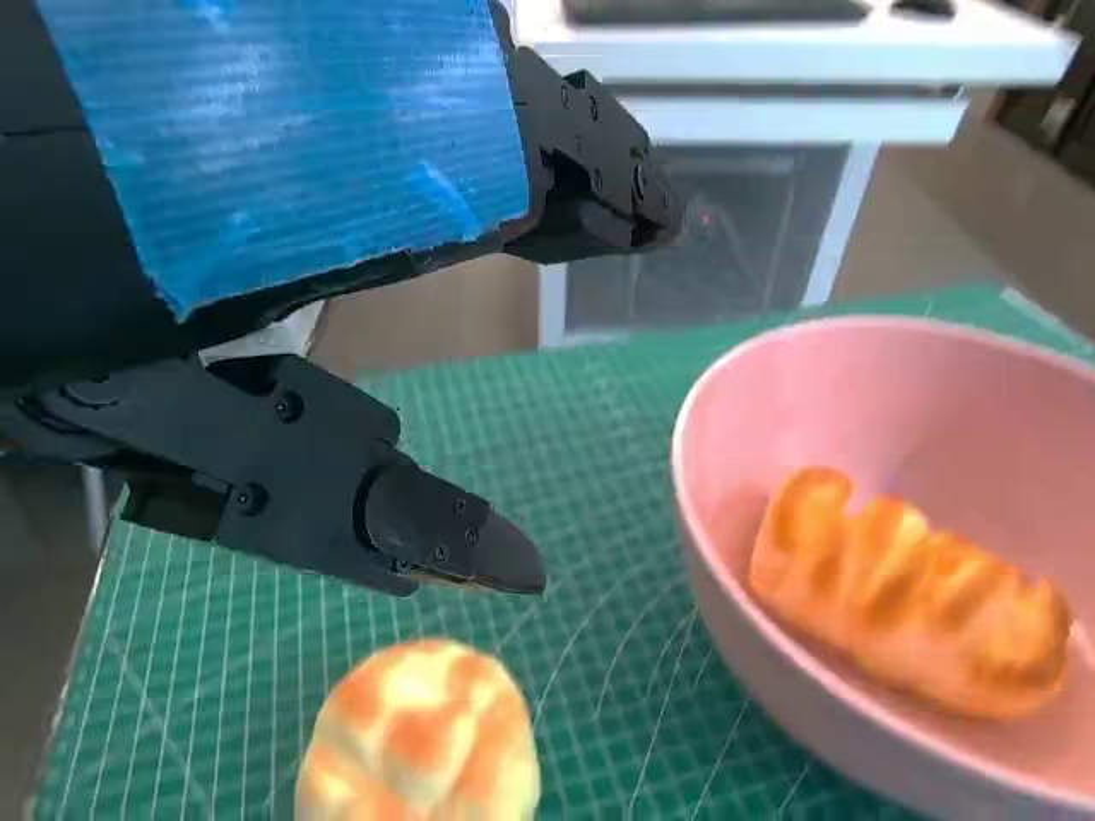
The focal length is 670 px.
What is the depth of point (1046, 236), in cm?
213.9
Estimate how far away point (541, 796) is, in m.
0.23
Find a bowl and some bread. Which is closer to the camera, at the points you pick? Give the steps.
Bowl: at (967, 423), depth ~ 28.9 cm
Bread: at (933, 614), depth ~ 23.1 cm
Depths: 23.1 < 28.9
Closer: bread
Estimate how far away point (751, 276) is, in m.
1.44
